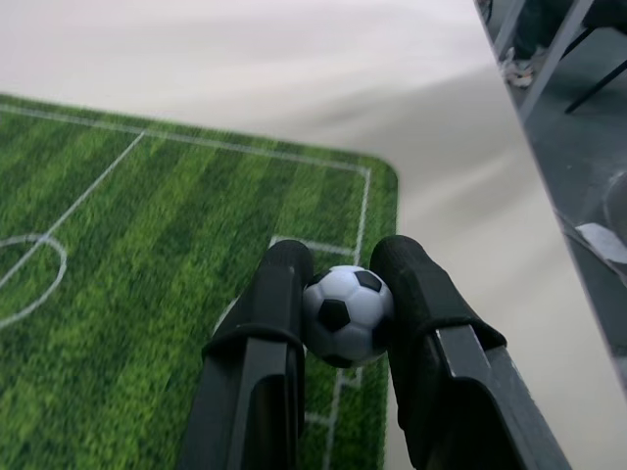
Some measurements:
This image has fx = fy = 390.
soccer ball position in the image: (x=346, y=312)
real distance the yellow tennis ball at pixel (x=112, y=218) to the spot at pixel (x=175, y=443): Not in view.
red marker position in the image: Can't see any red marker.
